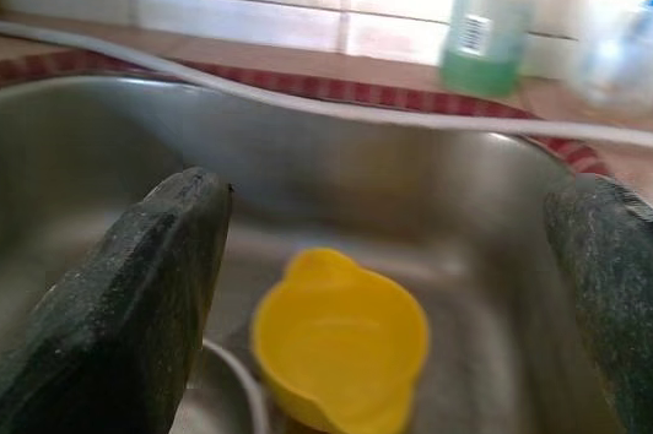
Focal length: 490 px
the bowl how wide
0.107 m
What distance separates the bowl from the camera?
0.326 m
